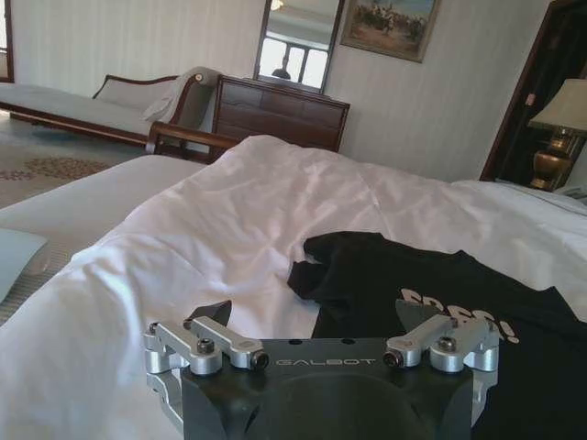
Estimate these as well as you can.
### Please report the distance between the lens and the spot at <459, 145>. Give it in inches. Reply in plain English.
The camera sees the spot at <459, 145> at a depth of 141.6 in.

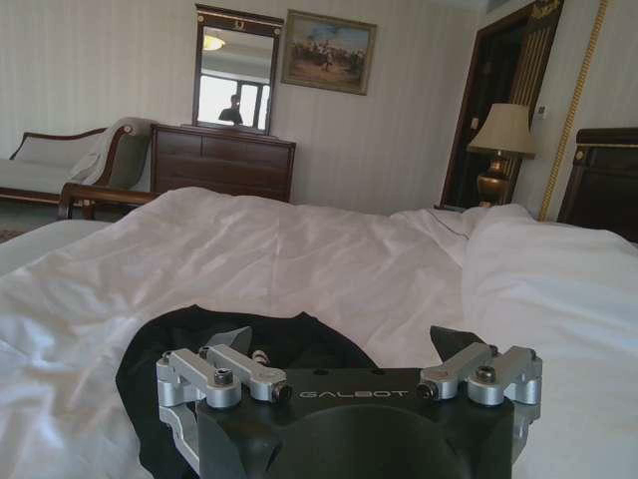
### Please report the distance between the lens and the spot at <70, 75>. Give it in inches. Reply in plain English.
The camera sees the spot at <70, 75> at a depth of 131.0 in.

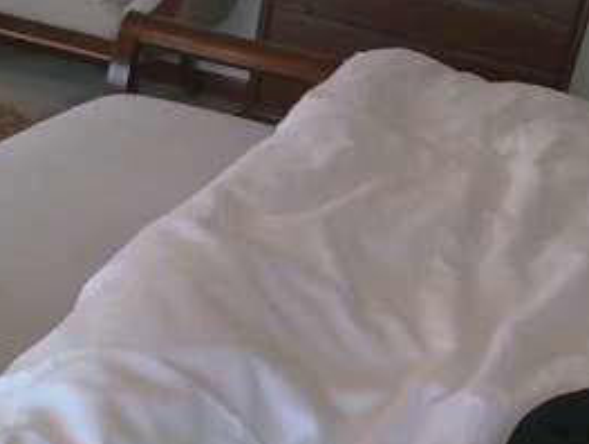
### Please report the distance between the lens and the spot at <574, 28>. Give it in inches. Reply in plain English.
The camera sees the spot at <574, 28> at a depth of 120.3 in.

